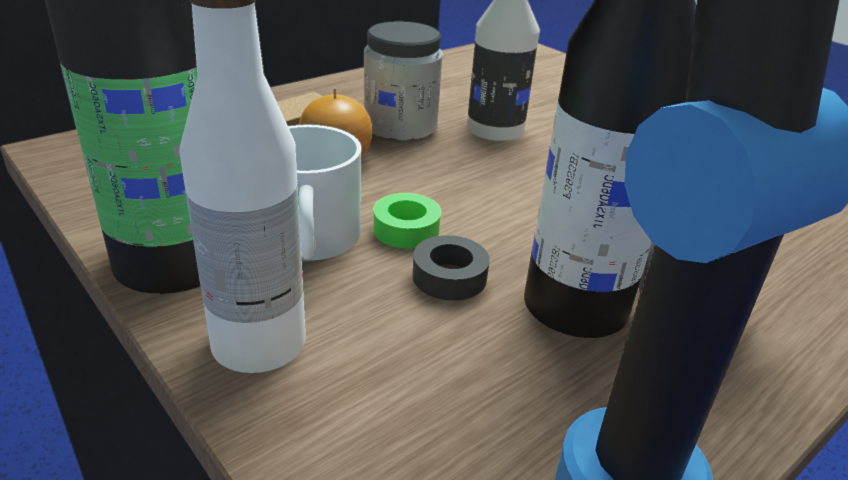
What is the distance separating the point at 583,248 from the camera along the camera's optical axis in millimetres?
420

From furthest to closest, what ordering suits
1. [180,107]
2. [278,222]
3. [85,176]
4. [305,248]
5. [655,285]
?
[85,176]
[305,248]
[180,107]
[278,222]
[655,285]

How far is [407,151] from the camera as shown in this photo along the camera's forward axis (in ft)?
2.223

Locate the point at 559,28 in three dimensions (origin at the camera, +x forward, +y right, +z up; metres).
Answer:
(4.180, 0.839, 1.310)

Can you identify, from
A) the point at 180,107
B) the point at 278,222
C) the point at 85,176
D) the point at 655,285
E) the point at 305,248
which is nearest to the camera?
the point at 655,285

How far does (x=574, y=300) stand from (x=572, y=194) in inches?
2.99

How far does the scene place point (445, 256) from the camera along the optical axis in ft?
1.687

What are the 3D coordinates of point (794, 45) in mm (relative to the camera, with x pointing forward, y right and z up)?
(207, 113, 60)

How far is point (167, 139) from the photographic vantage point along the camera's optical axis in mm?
413

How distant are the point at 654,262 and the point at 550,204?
0.163m

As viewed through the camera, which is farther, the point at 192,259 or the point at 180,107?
the point at 192,259

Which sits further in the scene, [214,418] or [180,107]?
[180,107]

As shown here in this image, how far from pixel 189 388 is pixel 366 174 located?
290 millimetres

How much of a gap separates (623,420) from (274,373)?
21.2 cm

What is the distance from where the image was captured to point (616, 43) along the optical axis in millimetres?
357

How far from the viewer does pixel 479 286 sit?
1.596 ft

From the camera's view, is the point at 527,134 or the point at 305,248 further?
the point at 527,134

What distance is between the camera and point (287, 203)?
0.365 meters

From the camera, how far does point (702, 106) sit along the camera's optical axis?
0.220 metres

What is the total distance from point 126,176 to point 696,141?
33.8 centimetres

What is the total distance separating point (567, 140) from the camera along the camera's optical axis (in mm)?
397

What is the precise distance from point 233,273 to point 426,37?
370 millimetres

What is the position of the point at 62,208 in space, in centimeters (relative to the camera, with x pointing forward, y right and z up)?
(55.4, -29.7, 2.6)
